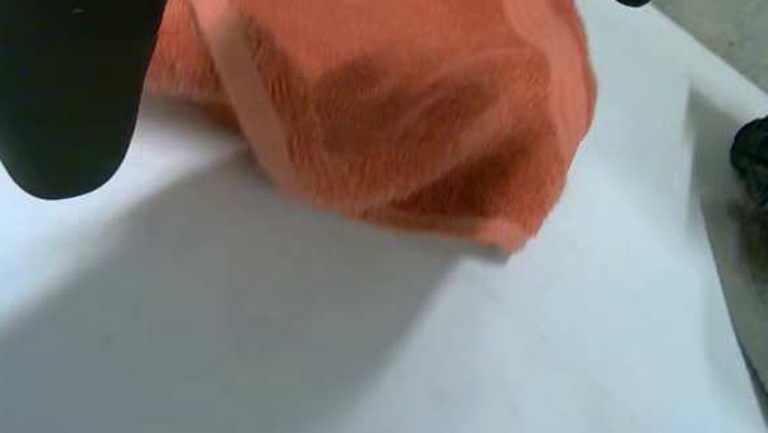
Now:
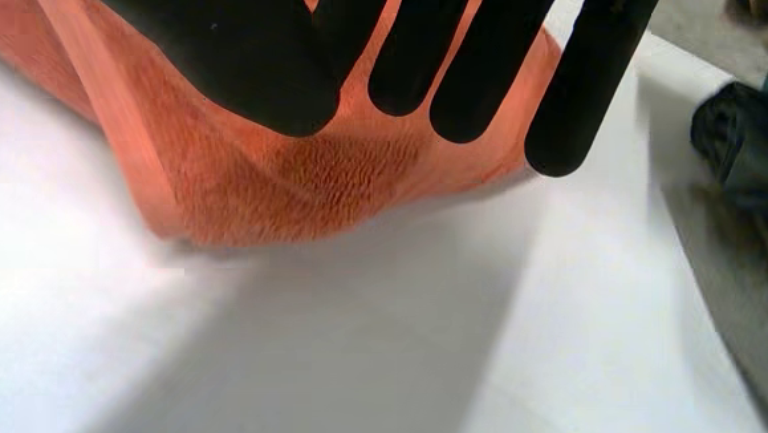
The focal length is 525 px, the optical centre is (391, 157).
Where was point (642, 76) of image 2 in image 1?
[692, 89]
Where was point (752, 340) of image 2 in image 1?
[765, 346]
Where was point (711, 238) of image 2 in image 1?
[740, 252]
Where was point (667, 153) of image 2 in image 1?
[708, 167]
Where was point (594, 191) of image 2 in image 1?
[642, 192]
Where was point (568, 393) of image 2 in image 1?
[608, 361]
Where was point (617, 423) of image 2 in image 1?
[646, 391]
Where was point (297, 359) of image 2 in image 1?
[399, 294]
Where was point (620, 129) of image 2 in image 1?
[668, 138]
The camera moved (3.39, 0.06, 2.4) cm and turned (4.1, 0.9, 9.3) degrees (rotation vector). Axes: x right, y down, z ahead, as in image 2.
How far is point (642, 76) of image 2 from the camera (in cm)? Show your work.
Match in image 1: (692, 89)
Lens distortion: small
Without the rotation = (692, 89) rotated by (-4.1, -0.9, -9.3) degrees = (667, 81)
Parallax in x = 667 - 642 = 25 px
Pixels from centre = 667 - 391 = 276 px
Depth = (focal length * move right - pixels from centre * move ahead) / parallax = (525 * 3.39 - 276 * 2.4) / 25 = (1779.75 - 662.4) / 25 = 1117.35 / 25 = 44.7 cm
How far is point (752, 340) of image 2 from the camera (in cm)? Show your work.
Match in image 1: (765, 346)
Lens distortion: small
Without the rotation = (765, 346) rotated by (-4.1, -0.9, -9.3) degrees = (791, 323)
Parallax in x = 791 - 752 = 39 px
Pixels from centre = 791 - 391 = 400 px
Depth = (focal length * move right - pixels from centre * move ahead) / parallax = (525 * 3.39 - 400 * 2.4) / 39 = (1779.75 - 960) / 39 = 819.75 / 39 = 21.0 cm
